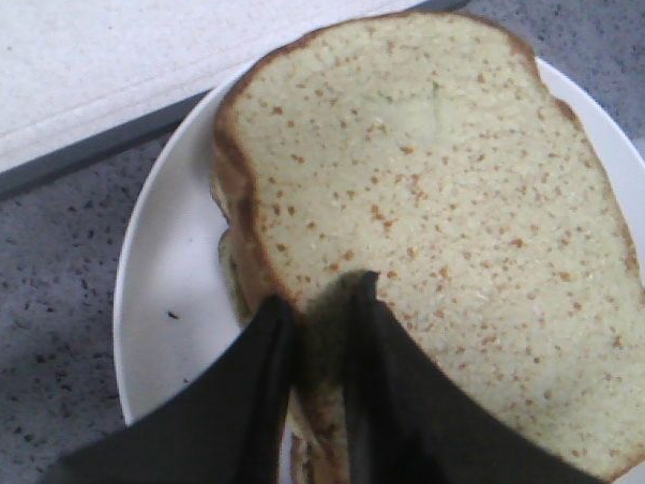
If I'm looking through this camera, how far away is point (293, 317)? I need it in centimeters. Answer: 12.0 cm
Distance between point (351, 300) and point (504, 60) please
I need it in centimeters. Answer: 8.3 cm
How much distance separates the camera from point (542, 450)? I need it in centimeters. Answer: 6.5 cm
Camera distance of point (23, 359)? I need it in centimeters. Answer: 14.3 cm
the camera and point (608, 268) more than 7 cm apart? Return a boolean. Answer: True
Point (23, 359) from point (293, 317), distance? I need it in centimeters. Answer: 7.8 cm
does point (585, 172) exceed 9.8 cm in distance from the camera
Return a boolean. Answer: True
